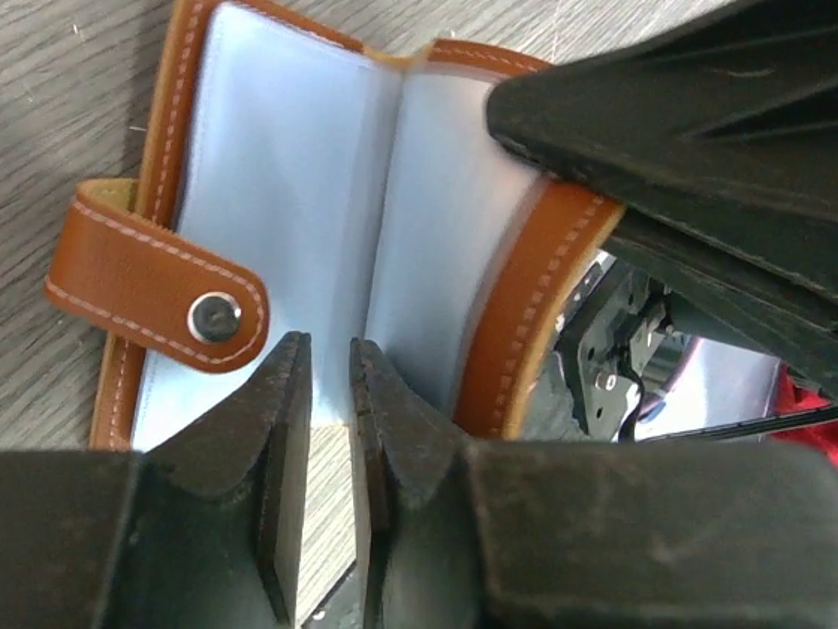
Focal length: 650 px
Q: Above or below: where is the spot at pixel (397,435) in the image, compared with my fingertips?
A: below
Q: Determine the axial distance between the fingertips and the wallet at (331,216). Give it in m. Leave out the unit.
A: 0.023
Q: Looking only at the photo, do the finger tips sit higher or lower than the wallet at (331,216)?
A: lower
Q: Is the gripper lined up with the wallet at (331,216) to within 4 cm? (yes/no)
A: yes
